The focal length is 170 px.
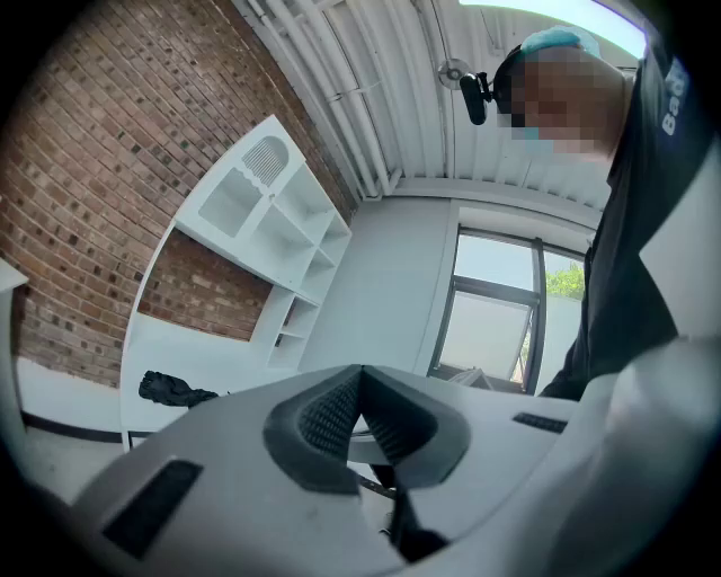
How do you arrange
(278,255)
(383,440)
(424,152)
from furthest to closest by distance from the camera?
(424,152) → (278,255) → (383,440)

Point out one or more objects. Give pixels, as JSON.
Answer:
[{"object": "umbrella", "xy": [174, 390]}]

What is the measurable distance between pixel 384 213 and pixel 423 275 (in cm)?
87.2

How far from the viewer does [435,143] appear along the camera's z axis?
52.33 inches

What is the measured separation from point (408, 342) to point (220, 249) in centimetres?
128.0

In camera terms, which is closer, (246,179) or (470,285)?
(246,179)

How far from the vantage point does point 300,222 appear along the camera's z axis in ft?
3.82

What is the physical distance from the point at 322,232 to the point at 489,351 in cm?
173.4

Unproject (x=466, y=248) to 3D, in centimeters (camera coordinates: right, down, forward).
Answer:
(116.0, -39.4, 166.8)

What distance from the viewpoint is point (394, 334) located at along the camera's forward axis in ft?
4.18

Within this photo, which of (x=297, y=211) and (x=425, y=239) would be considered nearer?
(x=297, y=211)

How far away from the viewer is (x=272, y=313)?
975 mm

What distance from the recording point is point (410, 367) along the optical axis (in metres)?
1.14

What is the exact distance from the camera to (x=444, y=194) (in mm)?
1593

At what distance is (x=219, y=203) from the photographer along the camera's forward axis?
0.51m

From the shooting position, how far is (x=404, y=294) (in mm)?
1379

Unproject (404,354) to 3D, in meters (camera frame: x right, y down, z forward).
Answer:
(0.328, 0.521, 1.192)

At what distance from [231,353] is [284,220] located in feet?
2.72
